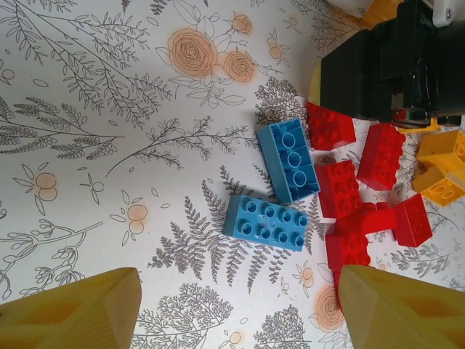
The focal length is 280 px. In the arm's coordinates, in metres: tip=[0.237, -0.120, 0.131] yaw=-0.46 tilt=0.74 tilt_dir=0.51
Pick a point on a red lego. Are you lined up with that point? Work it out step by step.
Red lego: pixel (380, 165)
Spot straight below the gripper: (162, 245)
Offset right in the image ≈ 0.206 m
Offset up in the image ≈ 0.067 m
Image right, in the arm's axes = (cos(yaw), sin(yaw)) = (cos(-0.46), sin(-0.46)) = (0.896, -0.444)
Image up, in the arm's axes = (-sin(yaw), cos(yaw)) = (0.444, 0.896)
Move = offset right × image right + offset up × image up = 0.206 × (0.896, -0.444) + 0.067 × (0.444, 0.896) = (0.214, -0.031) m
New position = tip + move = (0.237, -0.120) + (0.214, -0.031) = (0.451, -0.151) m
Distance to move = √(0.214² + (-0.031)²) = 0.216 m
Lined up (within 0.02 m)? 0.216 ≥ 0.02, so no
